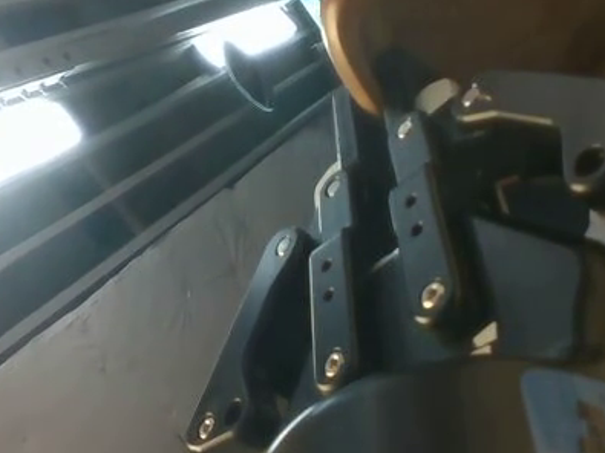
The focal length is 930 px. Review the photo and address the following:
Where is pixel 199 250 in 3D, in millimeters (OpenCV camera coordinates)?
(-326, 76, 2946)

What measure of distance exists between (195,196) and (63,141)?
54.3 centimetres

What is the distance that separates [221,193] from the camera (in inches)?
126.99

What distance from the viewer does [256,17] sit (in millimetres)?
4098

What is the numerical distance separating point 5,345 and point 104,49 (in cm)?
119.8

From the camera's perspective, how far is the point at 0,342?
7.064 ft

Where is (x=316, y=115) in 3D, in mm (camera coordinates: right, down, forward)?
(62, -501, 4192)

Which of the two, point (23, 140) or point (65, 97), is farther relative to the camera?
point (65, 97)

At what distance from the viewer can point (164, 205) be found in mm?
2993

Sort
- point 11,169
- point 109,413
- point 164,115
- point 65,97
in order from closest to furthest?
point 109,413 → point 11,169 → point 65,97 → point 164,115

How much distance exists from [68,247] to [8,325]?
14.08 inches

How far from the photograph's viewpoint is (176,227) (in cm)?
291.2

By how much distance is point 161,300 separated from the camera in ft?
8.712

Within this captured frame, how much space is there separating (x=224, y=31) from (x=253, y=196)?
0.818m

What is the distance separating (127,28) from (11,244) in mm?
1084

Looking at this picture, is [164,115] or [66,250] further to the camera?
[164,115]

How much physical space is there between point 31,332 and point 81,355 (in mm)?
137

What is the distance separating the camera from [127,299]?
100.06 inches

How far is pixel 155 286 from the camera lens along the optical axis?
2.669m

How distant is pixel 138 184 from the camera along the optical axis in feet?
9.626

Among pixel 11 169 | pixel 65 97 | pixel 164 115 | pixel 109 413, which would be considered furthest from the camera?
pixel 164 115

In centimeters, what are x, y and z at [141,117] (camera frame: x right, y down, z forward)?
(-54.2, -36.9, 312.2)
